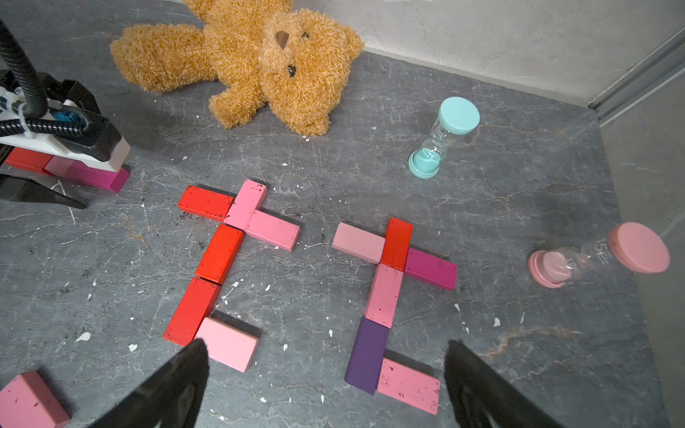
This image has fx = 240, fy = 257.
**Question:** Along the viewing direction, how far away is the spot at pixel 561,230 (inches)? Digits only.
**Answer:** 13.0

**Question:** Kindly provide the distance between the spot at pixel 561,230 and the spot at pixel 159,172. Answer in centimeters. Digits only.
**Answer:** 55.1

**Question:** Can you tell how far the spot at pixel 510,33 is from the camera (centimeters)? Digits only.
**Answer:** 39.2

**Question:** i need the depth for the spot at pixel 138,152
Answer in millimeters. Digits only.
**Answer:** 330

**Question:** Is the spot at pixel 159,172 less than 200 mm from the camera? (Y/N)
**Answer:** N.

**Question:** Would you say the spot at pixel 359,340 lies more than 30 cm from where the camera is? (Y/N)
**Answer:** N.

